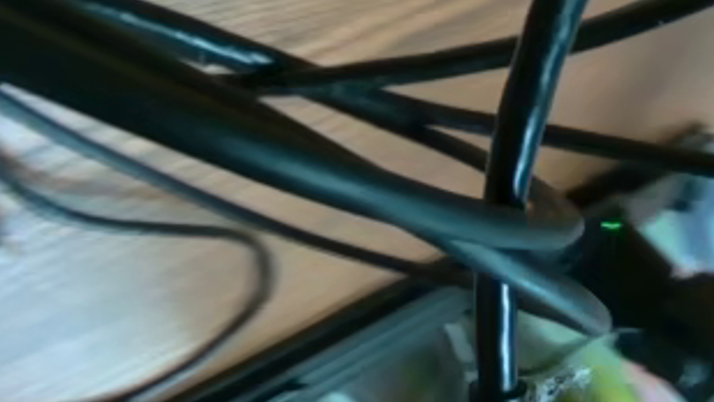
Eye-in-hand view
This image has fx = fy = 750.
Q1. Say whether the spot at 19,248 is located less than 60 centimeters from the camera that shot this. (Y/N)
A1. Y

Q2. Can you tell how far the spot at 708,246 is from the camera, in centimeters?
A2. Around 112.7 centimeters

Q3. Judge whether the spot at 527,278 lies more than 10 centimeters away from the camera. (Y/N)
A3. N

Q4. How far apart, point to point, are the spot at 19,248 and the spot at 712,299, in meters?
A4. Around 0.364 meters

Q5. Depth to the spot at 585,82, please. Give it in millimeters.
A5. Around 402 millimeters

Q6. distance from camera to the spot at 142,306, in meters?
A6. Around 0.327 meters

